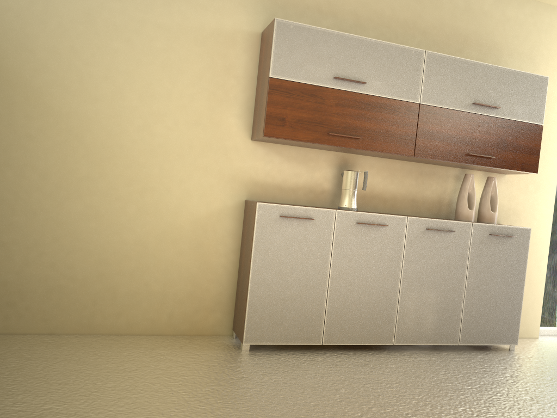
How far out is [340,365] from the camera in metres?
3.19

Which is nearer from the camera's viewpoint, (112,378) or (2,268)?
(112,378)

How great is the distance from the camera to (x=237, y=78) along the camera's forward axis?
11.4 ft

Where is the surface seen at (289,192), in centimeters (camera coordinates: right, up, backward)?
(8, 12, -365)

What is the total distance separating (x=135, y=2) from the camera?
10.7 feet

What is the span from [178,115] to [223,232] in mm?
893

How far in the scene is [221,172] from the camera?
3.49 m

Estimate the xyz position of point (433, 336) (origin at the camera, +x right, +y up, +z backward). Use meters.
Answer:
(1.19, -0.98, -3.70)

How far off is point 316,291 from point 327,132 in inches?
43.8

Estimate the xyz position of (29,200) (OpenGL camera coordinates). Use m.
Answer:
(-1.61, 0.05, -3.13)

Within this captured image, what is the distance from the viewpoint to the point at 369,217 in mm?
3481

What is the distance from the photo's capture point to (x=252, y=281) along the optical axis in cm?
325

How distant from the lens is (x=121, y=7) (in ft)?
10.6

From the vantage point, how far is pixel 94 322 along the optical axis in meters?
3.29

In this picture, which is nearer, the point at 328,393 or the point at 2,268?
the point at 328,393

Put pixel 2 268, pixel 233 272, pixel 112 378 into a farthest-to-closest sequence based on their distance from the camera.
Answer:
pixel 233 272 > pixel 2 268 > pixel 112 378

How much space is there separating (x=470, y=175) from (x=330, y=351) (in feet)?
5.90

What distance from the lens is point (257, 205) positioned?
3.23m

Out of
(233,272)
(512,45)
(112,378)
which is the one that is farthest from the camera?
(512,45)

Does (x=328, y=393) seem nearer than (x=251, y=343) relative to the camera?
Yes

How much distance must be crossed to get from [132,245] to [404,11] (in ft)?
9.09

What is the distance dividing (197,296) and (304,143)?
1342 mm

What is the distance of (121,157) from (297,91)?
50.3 inches
